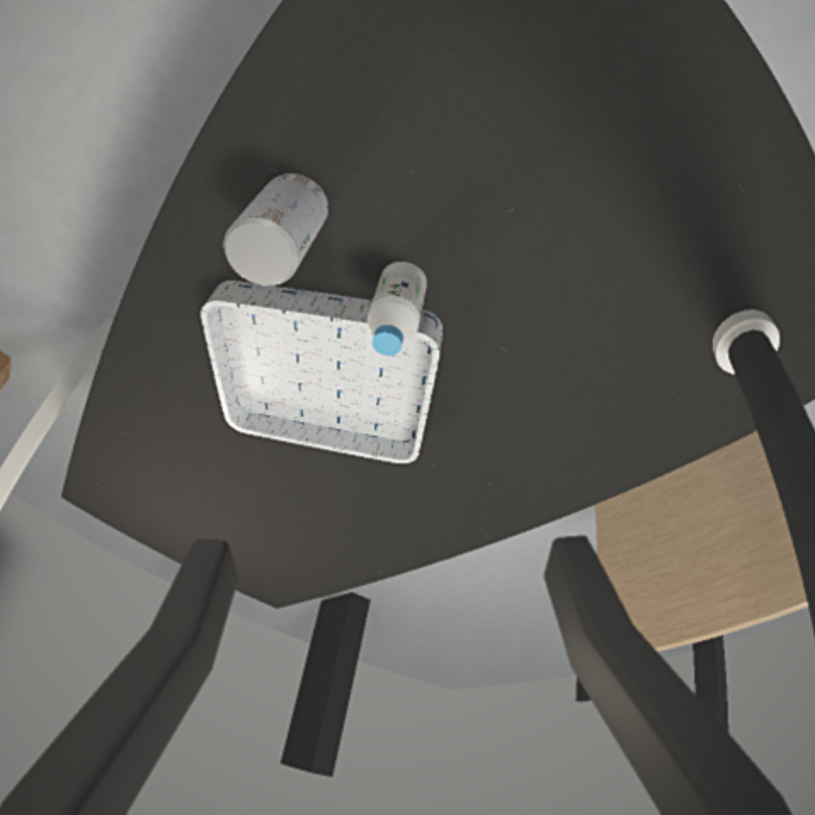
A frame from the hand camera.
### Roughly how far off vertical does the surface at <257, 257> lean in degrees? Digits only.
90

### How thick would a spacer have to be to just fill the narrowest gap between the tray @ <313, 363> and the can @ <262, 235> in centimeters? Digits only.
8.1

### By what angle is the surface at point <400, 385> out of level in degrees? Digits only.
0

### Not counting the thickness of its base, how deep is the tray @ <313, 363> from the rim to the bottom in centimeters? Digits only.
3.7

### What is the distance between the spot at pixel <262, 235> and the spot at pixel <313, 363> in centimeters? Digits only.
27.5

